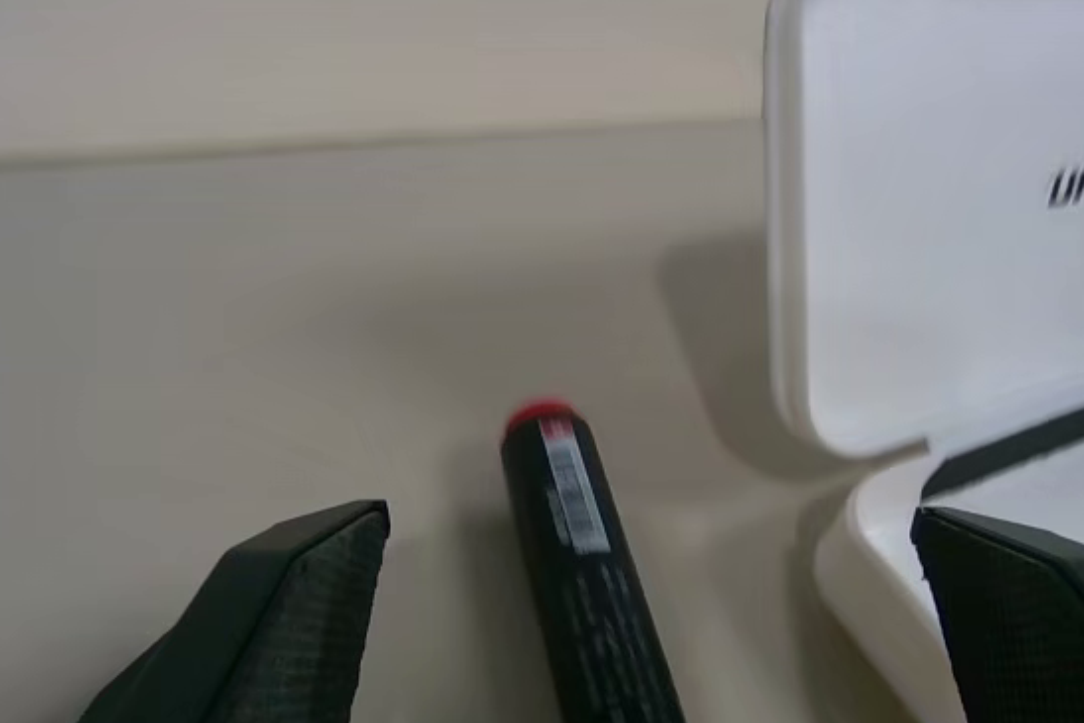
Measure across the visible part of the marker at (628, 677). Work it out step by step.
Physical size ≈ 1.7 cm
Edge pixels: (559, 700), (666, 665)
Apparent size = √((666 - 559)² + (700 - 665)²) = 113 px
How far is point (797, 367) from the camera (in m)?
0.135
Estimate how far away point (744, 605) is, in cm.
14.8
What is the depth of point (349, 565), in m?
0.090
